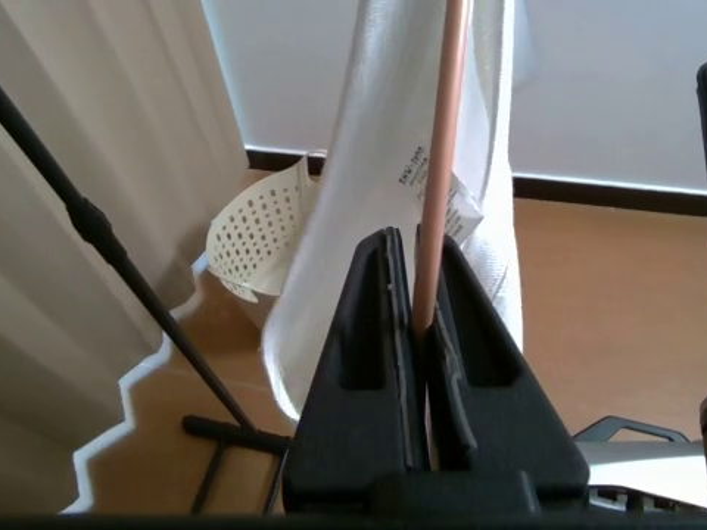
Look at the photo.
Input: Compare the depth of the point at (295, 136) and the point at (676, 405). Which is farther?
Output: point at (295, 136)
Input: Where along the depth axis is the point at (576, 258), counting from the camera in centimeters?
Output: 132
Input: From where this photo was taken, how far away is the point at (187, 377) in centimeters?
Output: 132
